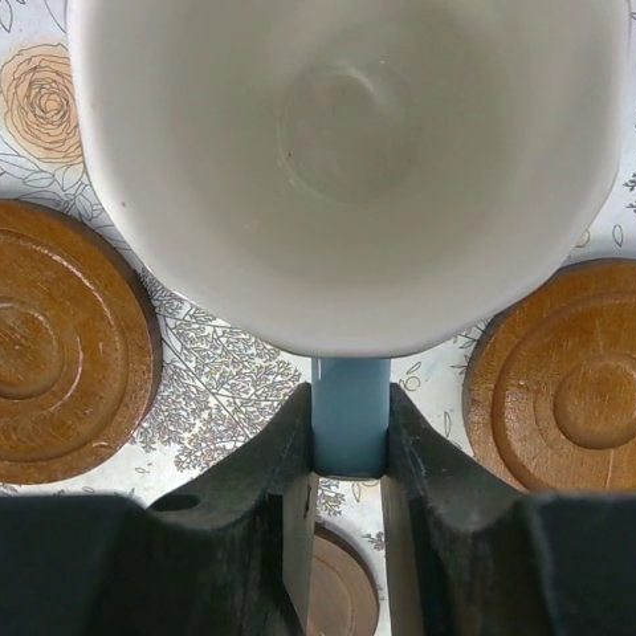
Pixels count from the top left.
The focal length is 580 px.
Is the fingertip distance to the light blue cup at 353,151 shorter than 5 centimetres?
No

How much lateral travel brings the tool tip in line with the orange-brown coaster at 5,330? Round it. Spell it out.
Left thirteen centimetres

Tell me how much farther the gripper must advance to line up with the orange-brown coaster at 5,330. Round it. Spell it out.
Five centimetres

